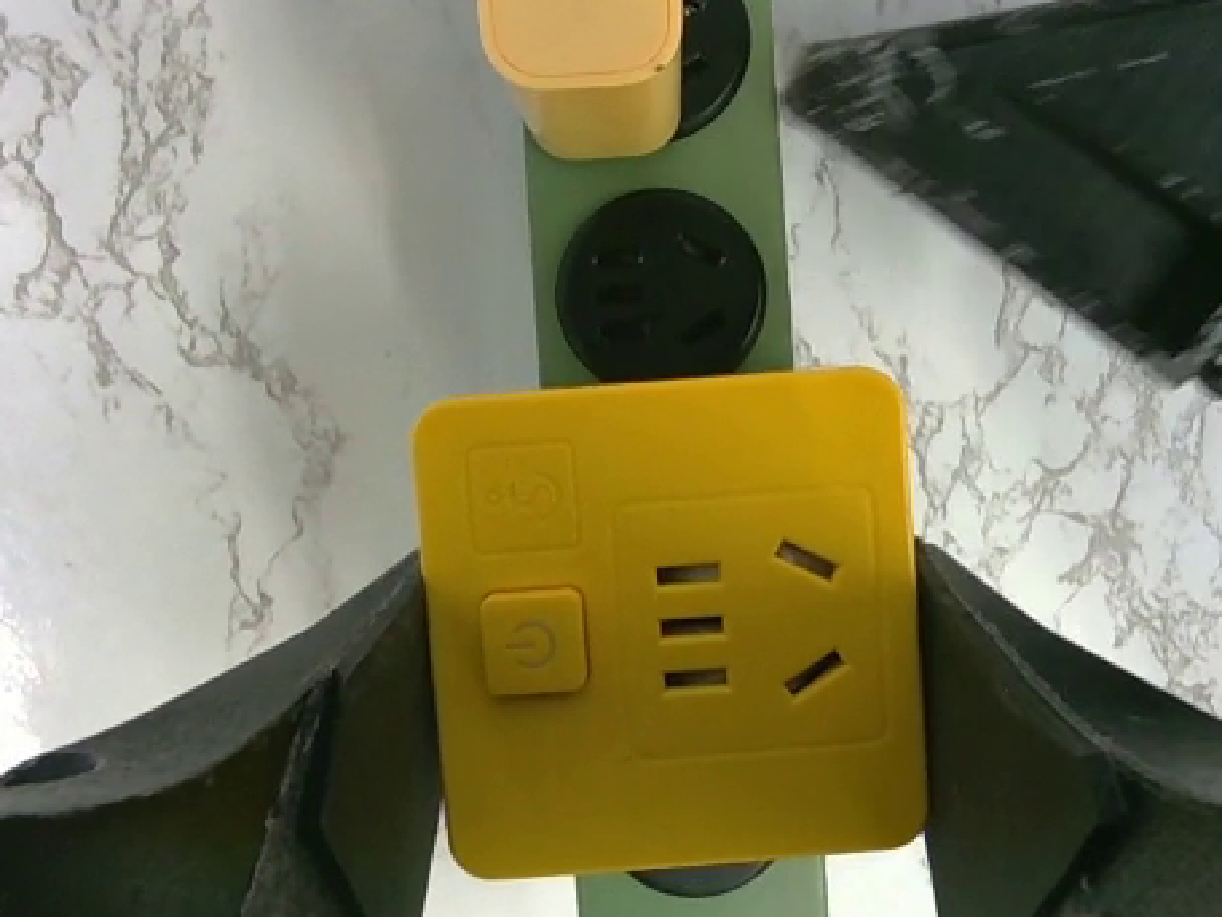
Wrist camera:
If you spun the picture half a turn, which of the pale yellow charger plug or the switch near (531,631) would sit lower in the frame?
The pale yellow charger plug.

After turning the picture upside down, would the pale yellow charger plug end up nearer the bottom edge than the switch?
Yes.

